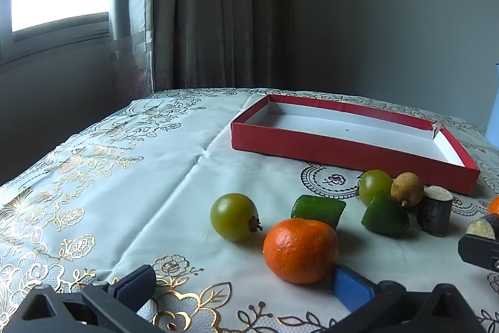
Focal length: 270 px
The horizontal direction the shallow red box seen at [326, 120] must move in the image to reach the green tomato seen at [234, 219] is left.
toward the shallow red box seen at [326, 120], the camera-relative depth direction for the green tomato seen at [234, 219]: farther
Vertical direction in the photo, the green tomato seen at [234, 219] to the shallow red box seen at [326, 120]: up.
